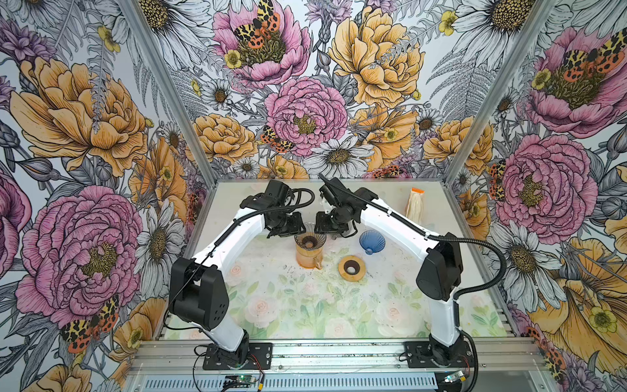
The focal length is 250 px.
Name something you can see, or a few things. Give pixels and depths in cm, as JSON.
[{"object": "blue glass dripper", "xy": [373, 241], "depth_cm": 96.8}, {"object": "right wooden dripper ring", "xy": [352, 268], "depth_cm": 93.9}, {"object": "aluminium frame rail", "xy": [286, 356], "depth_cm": 77.0}]
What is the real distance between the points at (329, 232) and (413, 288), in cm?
40.1
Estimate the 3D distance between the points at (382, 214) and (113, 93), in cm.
78.9
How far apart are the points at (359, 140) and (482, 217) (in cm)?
61.0
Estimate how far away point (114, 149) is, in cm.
67.8
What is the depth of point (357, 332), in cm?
80.2
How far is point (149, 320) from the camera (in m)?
0.82
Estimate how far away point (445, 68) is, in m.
0.88
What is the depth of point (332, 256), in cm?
97.8
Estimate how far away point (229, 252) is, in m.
0.50
